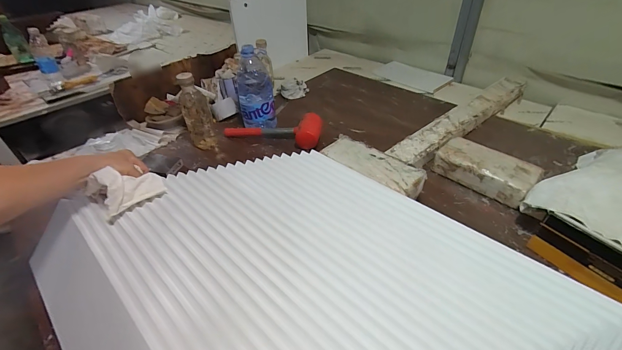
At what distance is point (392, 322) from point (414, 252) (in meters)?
0.111

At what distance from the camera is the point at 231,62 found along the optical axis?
1105 millimetres

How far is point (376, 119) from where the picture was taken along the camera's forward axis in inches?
36.95

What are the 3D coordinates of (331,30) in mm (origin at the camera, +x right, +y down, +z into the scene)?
(101, -731, 1498)

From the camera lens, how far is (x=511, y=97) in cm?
100.6

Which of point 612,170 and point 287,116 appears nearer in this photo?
point 612,170

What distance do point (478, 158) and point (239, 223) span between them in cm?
54.8

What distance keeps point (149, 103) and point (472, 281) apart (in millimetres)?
1053

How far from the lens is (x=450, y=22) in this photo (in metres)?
1.404

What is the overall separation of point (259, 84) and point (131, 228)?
51.2cm

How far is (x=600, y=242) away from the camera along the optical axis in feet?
1.539

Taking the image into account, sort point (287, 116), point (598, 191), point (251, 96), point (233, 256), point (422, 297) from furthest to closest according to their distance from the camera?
point (287, 116)
point (251, 96)
point (598, 191)
point (233, 256)
point (422, 297)

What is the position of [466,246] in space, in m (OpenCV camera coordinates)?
(0.233, 0.108, 0.446)

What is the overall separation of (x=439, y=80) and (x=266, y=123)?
699mm

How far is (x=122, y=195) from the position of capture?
52.2cm

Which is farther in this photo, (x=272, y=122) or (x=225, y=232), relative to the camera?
(x=272, y=122)

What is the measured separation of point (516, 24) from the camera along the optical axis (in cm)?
104.8

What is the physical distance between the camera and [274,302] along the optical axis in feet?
1.311

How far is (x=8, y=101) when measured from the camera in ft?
4.341

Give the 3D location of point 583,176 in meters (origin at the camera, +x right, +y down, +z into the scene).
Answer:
(0.513, 0.004, 0.559)

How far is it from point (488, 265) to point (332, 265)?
223mm

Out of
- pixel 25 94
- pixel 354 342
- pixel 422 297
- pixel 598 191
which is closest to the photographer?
pixel 354 342

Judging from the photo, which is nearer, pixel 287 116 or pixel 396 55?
pixel 287 116
